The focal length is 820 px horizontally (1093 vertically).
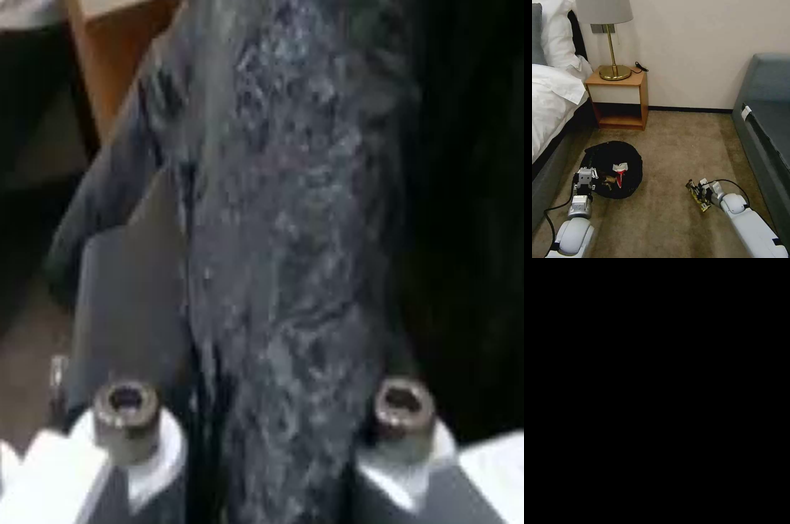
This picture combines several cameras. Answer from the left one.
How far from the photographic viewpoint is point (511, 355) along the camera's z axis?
0.216m

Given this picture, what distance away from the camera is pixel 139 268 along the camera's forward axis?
124 millimetres

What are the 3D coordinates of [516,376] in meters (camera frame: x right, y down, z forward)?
(0.063, 0.021, 0.217)

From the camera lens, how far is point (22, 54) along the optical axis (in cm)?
77.7

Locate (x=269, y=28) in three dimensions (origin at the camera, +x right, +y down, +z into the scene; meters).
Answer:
(0.001, -0.025, 0.116)

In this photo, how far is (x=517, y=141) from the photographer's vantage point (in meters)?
0.202

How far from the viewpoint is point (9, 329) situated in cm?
92.1

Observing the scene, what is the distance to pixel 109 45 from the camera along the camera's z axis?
2.485ft

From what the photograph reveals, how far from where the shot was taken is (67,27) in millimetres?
870

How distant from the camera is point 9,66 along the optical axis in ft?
2.431

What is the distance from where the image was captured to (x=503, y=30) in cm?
18.8
